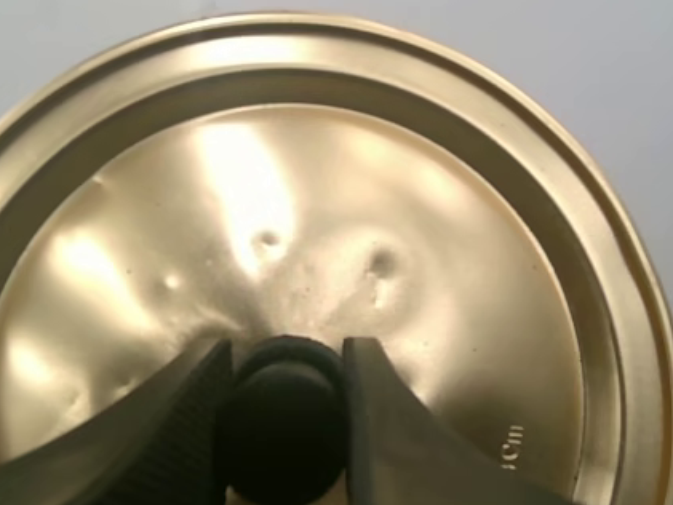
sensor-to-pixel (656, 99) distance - 39 cm
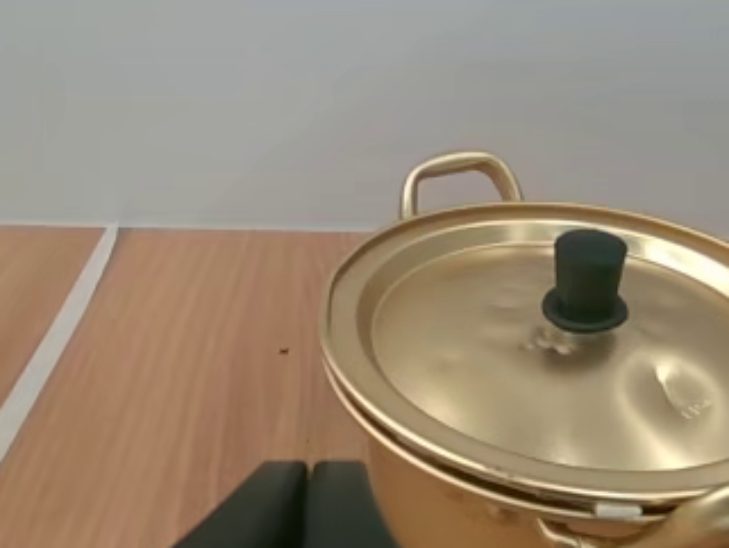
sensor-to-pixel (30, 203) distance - 50 cm
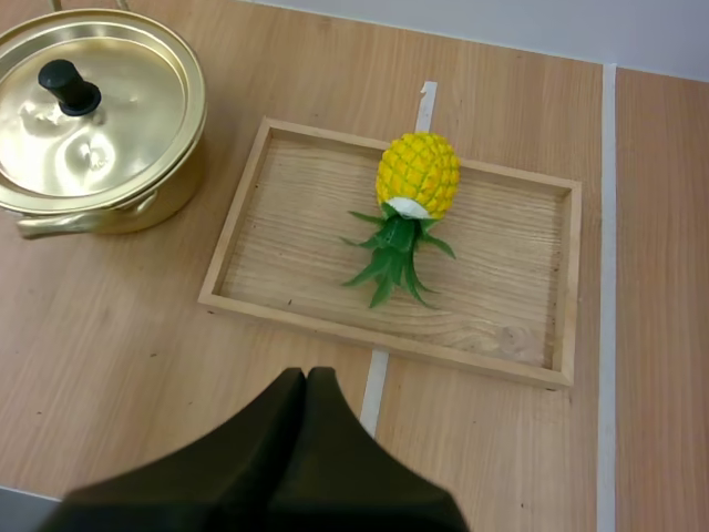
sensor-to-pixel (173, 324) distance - 32 cm
